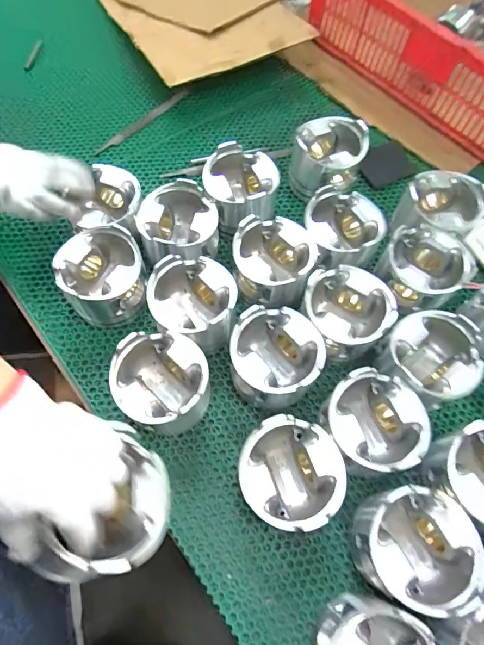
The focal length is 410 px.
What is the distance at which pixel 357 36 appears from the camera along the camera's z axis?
776 mm

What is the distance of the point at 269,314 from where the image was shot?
0.533m

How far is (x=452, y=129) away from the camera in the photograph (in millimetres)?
737

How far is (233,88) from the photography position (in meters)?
0.783

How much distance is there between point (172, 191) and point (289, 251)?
0.191m

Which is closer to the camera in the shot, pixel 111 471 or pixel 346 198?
pixel 111 471

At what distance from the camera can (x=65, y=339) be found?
0.590m

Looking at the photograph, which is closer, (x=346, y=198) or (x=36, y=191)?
(x=36, y=191)

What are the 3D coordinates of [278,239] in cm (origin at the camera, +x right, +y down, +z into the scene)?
(5.2, -12.1, 59.7)

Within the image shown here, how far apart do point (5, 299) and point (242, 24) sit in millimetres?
729

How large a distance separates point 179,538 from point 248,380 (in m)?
0.204

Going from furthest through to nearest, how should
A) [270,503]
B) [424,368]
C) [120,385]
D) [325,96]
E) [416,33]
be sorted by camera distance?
[325,96], [416,33], [424,368], [120,385], [270,503]

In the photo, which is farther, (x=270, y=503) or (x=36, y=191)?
(x=36, y=191)

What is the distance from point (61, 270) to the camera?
21.56 inches

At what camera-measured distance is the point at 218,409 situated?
0.555 m

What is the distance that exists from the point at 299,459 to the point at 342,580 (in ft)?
0.481

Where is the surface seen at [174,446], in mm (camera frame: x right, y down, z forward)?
(-88, 161, 534)

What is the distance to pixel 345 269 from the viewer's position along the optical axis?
1.787ft

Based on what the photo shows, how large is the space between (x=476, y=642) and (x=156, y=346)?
0.467m

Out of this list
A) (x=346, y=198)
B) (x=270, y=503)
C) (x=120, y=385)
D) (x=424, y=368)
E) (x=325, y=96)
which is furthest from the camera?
(x=325, y=96)

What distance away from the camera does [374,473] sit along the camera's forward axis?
1.689 ft

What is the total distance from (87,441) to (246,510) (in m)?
0.255

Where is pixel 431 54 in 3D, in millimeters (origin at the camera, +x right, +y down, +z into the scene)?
(328, -464, 714)
